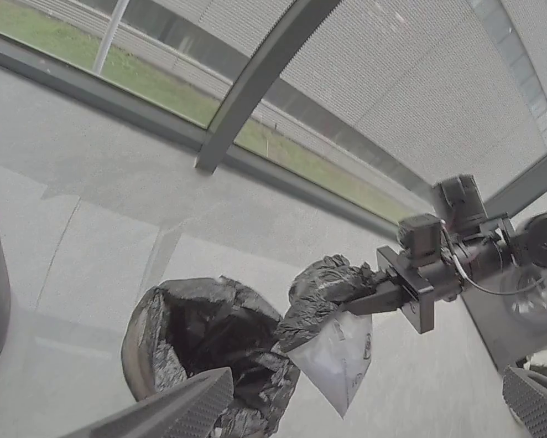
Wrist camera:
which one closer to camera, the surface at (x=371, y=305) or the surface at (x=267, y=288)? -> surface at (x=371, y=305)
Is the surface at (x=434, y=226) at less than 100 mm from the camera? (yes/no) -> no
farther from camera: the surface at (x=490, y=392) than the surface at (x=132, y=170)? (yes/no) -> yes
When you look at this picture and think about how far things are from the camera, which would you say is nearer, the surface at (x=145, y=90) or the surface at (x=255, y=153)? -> surface at (x=145, y=90)
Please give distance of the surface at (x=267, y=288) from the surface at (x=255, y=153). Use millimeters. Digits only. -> 549
